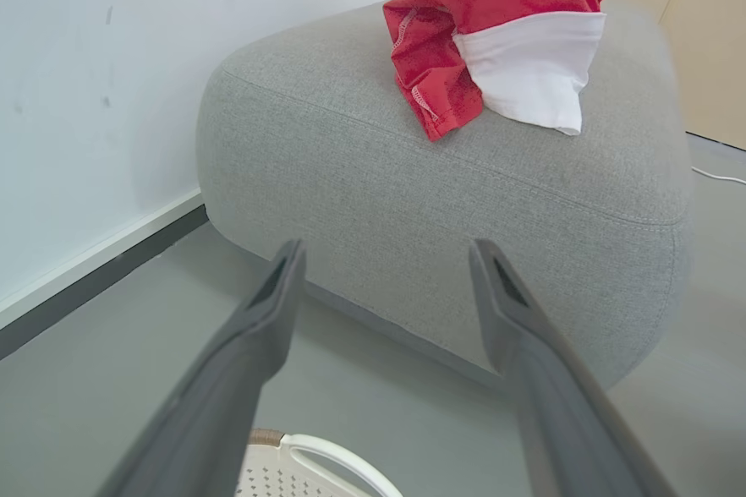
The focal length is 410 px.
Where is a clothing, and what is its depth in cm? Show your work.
Position in the image: (495, 20)
Endpoints: (389, 28), (601, 28)
Size in pixels = 601 - 389 = 212 px
Actual size ~ 19.1 cm
Depth = focal length * actual size / size in pixels = 410 * 19.1 / 212 = 36.9 cm
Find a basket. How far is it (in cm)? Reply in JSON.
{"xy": [292, 492], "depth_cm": 34.9}
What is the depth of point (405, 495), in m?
0.43
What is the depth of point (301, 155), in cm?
41.0
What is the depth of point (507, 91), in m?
0.37
